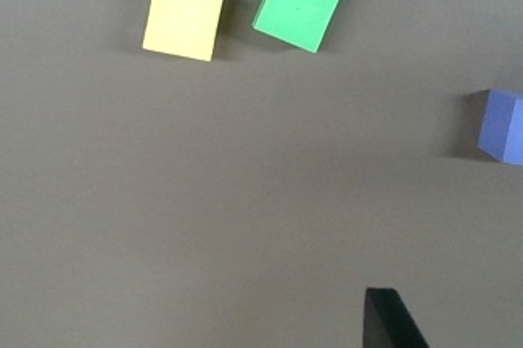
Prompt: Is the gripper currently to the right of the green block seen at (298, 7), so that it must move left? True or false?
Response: False.

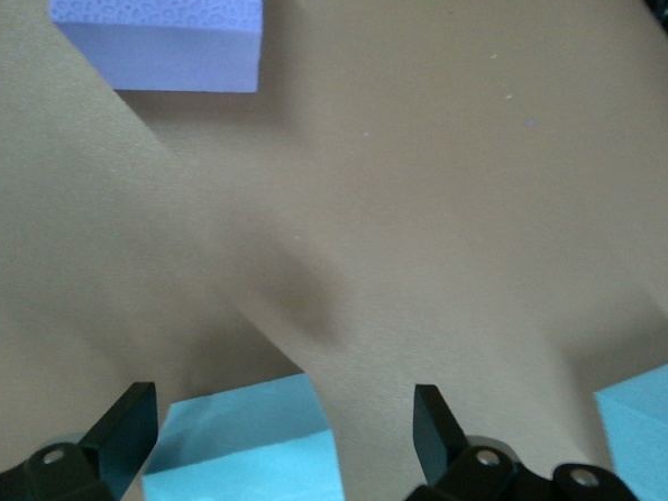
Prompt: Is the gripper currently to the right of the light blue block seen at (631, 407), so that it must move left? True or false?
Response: False.

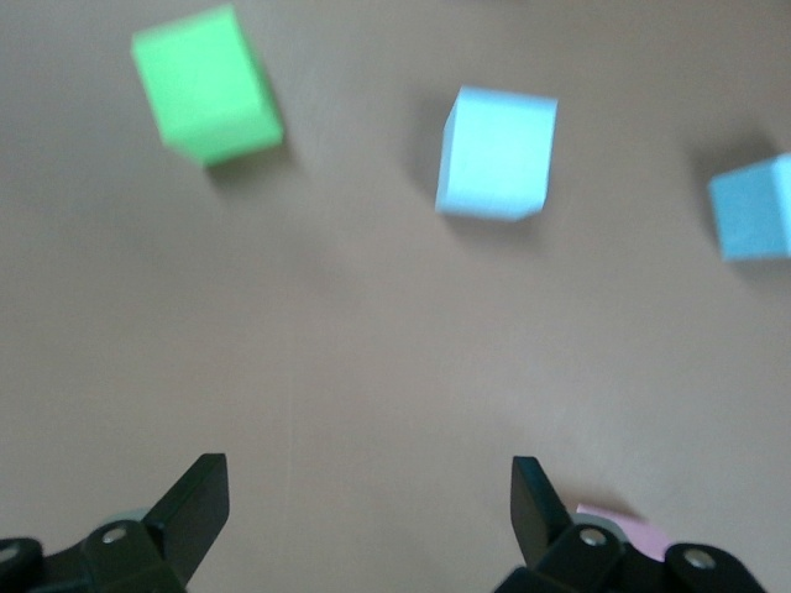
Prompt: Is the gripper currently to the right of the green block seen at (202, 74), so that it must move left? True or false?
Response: True.

